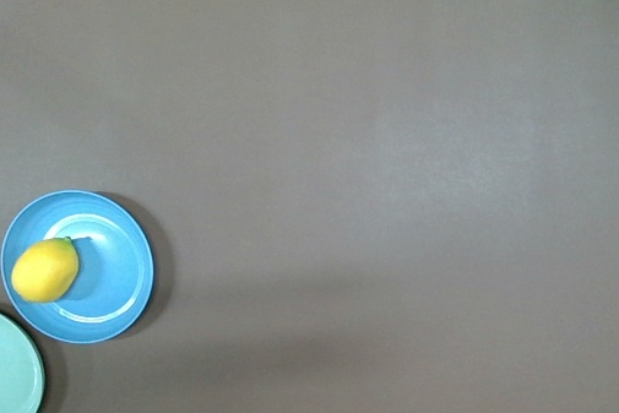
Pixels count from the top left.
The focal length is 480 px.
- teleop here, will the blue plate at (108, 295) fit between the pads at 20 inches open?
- Yes.
